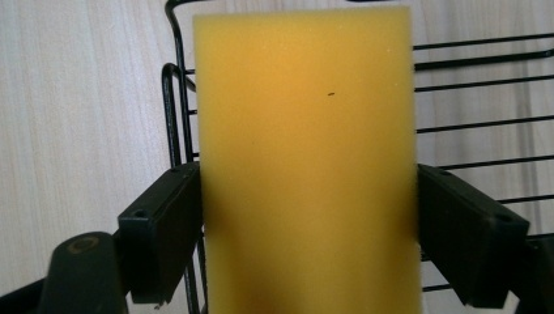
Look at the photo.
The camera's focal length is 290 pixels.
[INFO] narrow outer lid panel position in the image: not in the image
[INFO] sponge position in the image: (306,164)
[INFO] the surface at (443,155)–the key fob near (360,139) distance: no key fob in view
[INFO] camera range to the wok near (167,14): not in the image
